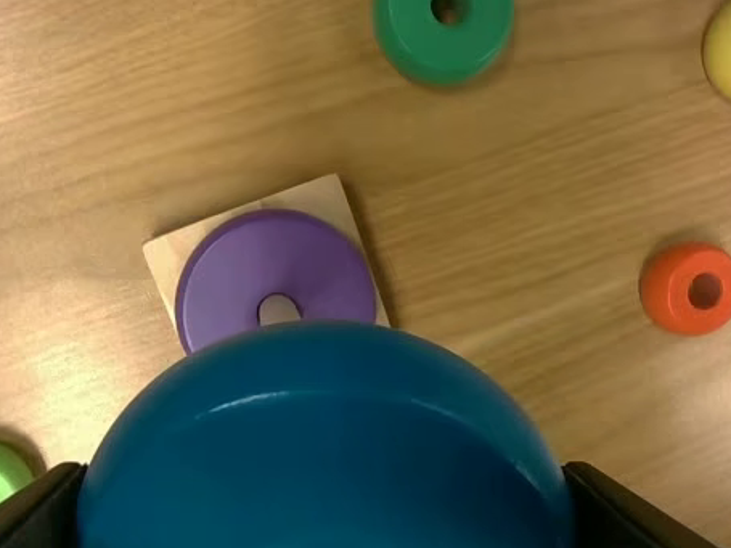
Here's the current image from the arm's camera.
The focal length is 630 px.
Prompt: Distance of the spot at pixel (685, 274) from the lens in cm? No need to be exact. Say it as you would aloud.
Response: twenty-nine centimetres

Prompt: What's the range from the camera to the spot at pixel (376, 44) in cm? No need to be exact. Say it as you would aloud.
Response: twenty-seven centimetres

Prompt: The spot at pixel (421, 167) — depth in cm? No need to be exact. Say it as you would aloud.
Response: twenty-eight centimetres

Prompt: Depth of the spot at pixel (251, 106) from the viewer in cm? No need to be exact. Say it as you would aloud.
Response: twenty-six centimetres

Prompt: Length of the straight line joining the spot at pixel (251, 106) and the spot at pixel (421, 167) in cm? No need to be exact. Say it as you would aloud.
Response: eight centimetres

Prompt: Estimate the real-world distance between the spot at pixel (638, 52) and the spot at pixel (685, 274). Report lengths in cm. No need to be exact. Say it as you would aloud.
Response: ten centimetres

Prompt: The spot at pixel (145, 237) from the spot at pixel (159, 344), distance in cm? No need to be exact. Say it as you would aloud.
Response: five centimetres

